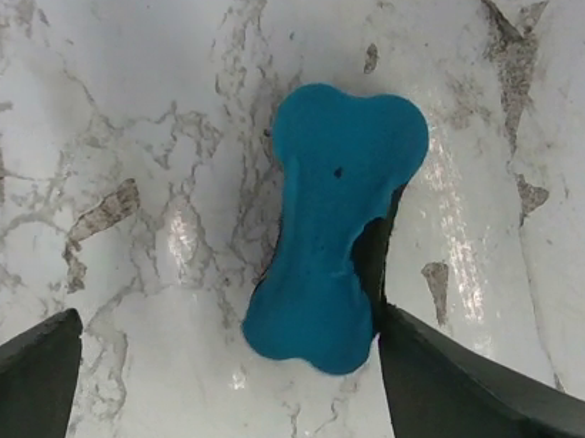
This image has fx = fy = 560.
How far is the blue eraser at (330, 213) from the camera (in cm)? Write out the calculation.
Actual size ~ 6.9 cm
Edges: (295, 357), (360, 97)
Size in pixels = sqrt((360 - 295)**2 + (357 - 97)**2) = 268 px
Depth = focal length * actual size / size in pixels = 560 * 6.9 / 268 = 14.4 cm
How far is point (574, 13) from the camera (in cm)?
14.1
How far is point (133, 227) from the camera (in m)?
0.17
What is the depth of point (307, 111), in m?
0.14
